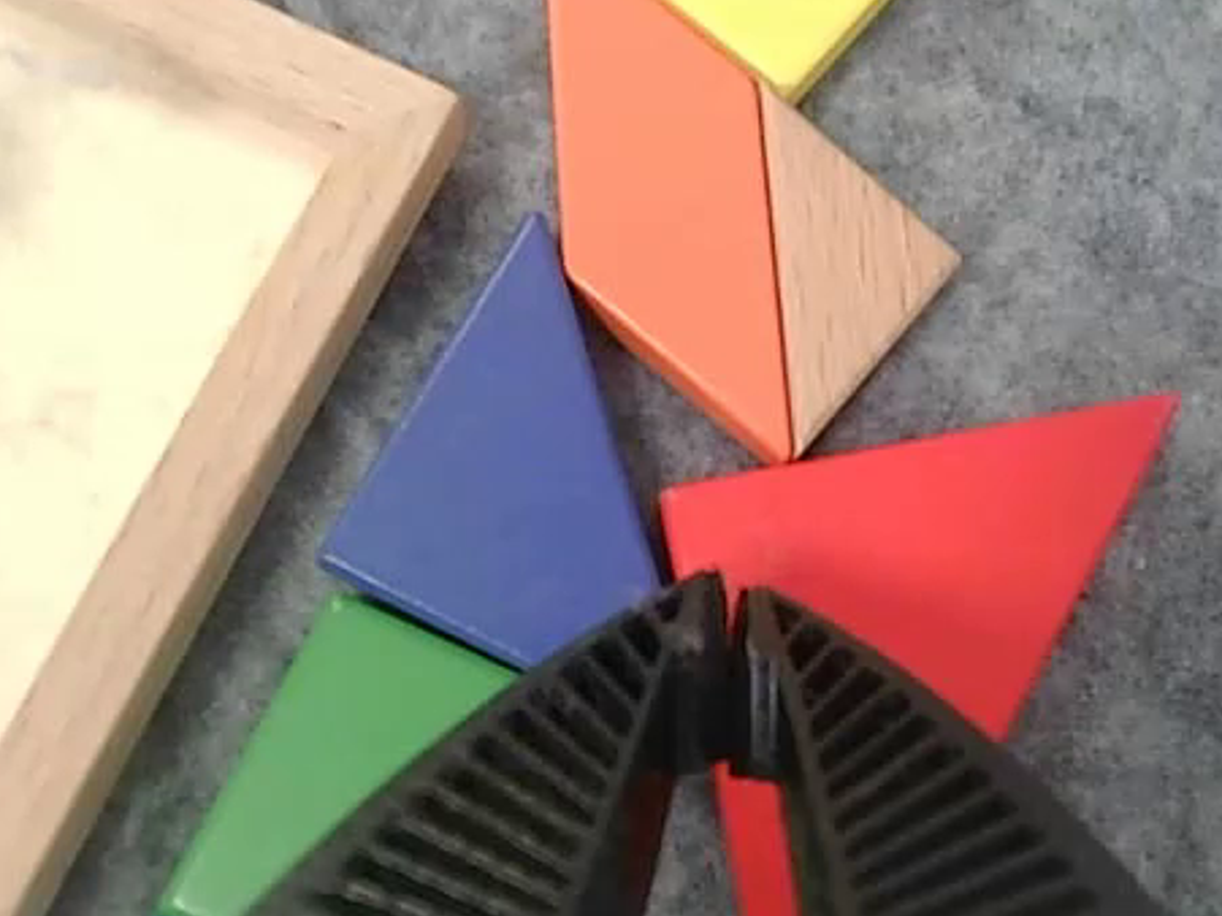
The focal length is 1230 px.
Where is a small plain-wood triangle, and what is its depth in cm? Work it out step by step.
Pixel: (860, 266)
Edge pixels: (776, 270), (954, 252)
Apparent span = √((954 − 776)² + (270 − 252)²) = 179 px
Real span ≈ 2.4 cm
Depth = focal length × real span / apparent span = 1230 × 2.4 / 179 = 16.5 cm
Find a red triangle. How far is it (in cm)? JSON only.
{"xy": [949, 551], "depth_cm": 14.8}
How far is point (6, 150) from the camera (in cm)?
14.4
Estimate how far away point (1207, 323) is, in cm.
16.9
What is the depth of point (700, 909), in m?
0.139
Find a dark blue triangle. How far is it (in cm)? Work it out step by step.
Pixel: (494, 524)
Edge pixels: (424, 387), (638, 521)
Apparent span = √((638 − 424)² + (521 − 387)²) = 252 px
Real span ≈ 2.9 cm
Depth = focal length × real span / apparent span = 1230 × 2.9 / 252 = 14.2 cm
